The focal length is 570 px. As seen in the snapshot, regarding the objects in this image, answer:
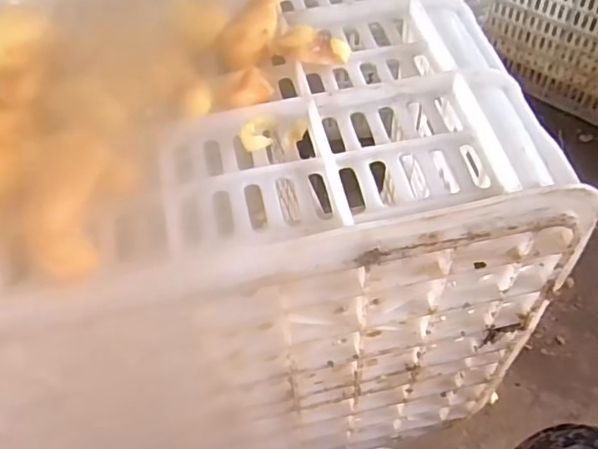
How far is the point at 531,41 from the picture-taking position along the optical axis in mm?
1113

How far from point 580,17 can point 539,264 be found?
87.1 cm

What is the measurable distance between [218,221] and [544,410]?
703 mm

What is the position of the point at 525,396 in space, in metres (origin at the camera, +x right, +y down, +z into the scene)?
(0.331, 0.254, 0.805)

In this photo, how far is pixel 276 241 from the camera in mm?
273

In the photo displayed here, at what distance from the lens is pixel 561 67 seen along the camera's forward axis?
3.602 ft

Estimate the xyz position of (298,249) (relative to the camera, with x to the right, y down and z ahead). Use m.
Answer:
(0.000, 0.013, 0.273)

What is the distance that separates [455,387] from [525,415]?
45.0 cm

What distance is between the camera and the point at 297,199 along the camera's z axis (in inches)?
11.10

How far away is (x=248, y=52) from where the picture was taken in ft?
1.070

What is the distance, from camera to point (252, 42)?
32.8 centimetres

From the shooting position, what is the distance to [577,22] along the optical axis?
102.7 cm

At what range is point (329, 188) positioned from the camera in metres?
0.285

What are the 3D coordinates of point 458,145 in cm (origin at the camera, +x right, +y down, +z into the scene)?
(8.3, -3.9, 30.1)

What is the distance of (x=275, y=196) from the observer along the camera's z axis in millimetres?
284
